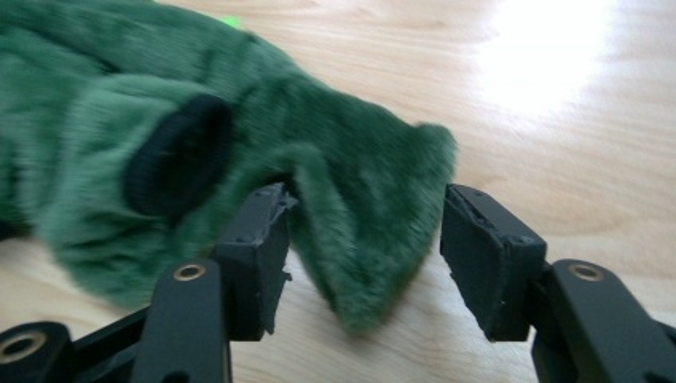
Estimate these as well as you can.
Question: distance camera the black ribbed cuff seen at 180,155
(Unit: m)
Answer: 0.136m

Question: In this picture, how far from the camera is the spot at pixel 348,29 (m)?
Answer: 0.213m

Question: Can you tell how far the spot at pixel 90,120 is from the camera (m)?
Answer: 0.121m

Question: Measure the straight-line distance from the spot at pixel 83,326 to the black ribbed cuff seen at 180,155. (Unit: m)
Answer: 0.072m

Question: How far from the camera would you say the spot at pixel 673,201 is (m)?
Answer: 0.139m

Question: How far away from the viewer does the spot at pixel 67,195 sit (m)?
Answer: 0.117m

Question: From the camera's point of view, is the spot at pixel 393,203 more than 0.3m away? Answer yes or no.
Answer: No

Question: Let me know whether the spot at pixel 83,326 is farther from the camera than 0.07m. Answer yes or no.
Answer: Yes

